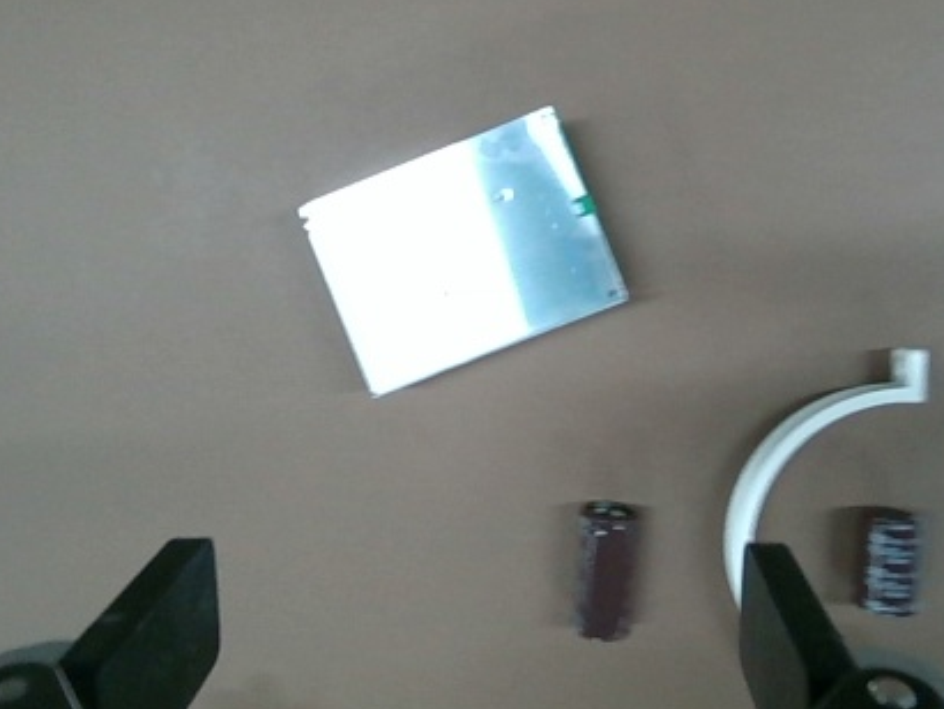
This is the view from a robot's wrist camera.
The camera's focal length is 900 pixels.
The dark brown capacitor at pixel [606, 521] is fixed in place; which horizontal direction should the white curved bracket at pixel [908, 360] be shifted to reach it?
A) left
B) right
A
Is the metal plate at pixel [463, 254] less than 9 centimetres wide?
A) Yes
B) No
B
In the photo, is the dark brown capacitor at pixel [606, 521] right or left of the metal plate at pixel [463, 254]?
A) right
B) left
A
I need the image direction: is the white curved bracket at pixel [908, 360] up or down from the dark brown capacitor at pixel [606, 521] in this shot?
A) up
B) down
A
